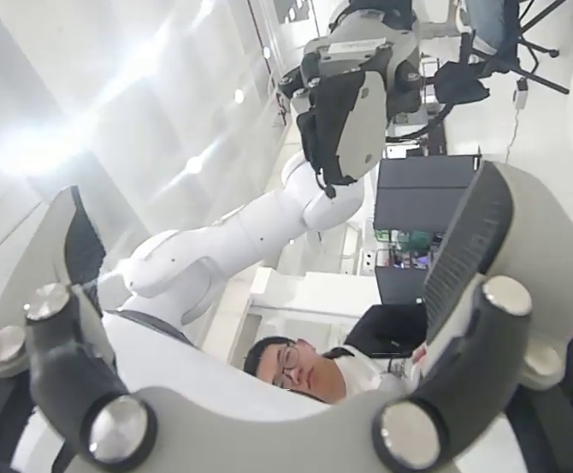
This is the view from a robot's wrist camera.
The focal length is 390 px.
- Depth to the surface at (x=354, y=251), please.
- In camera coordinates, the surface at (x=354, y=251) has a depth of 6.08 m.
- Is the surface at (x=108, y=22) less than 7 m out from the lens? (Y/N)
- Y.
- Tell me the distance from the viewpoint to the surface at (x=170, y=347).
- From the lens, the surface at (x=170, y=347) is about 0.47 m away.
